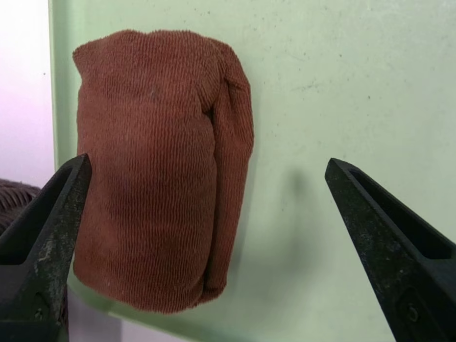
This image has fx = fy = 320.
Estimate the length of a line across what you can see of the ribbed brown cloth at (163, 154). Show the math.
Real size ≈ 12.4 cm
Endpoints: (163, 31), (163, 312)
Size in the image = 312 - 31 = 281 px
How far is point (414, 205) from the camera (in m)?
0.148
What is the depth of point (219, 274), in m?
0.158
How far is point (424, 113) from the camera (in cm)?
13.8
